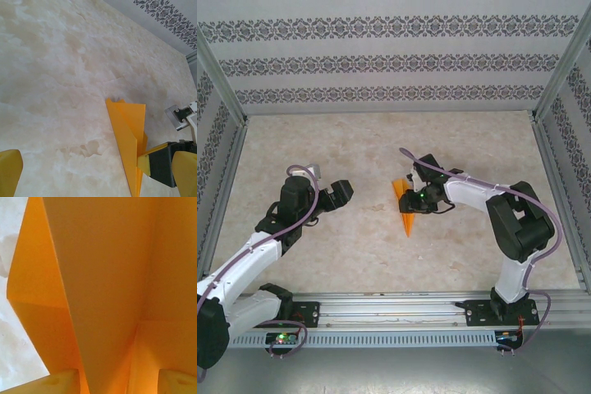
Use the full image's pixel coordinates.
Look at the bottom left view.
Q: i need the depth for the plane at x=154, y=257
(A) 3.5 in
(B) 2.4 in
A: A
Q: In this picture, how far from the camera is the spot at pixel x=167, y=265?
(A) 0.7 in
(B) 3.5 in
(C) 1.6 in
A: B
Q: Depth of the spot at pixel x=71, y=392 from the viewer?
(A) 0.9 in
(B) 1.7 in
(C) 3.2 in
(D) 6.1 in
A: C
Q: So how far away from us is the spot at pixel x=140, y=317 in this picture?
(A) 2.4 in
(B) 3.8 in
A: B
Q: Find the depth of the spot at pixel x=52, y=335.
(A) 4.9 in
(B) 8.0 in
(C) 3.0 in
(D) 1.9 in
A: C
Q: What's the front-to-back distance from the spot at pixel x=33, y=316 to the spot at pixel x=10, y=233, relative to the camera?
(A) 5.6 in
(B) 0.5 in
(C) 1.2 in
(D) 2.6 in
A: D
Q: 2 in: is the spot at pixel x=196, y=376 farther than that from the camera?
(A) Yes
(B) No
A: A
